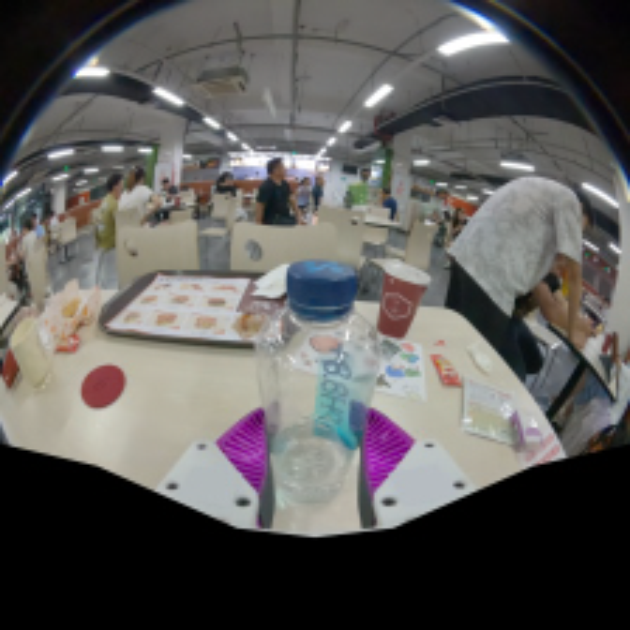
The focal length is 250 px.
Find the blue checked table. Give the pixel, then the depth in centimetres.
no blue checked table in view

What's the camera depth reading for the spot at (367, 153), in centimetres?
669.3

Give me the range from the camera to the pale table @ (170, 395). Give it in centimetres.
26.6

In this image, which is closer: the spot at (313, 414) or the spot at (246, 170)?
spot at (313, 414)

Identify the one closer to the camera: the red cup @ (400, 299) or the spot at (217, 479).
spot at (217, 479)

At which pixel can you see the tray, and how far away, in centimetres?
(187, 305), 44.8cm

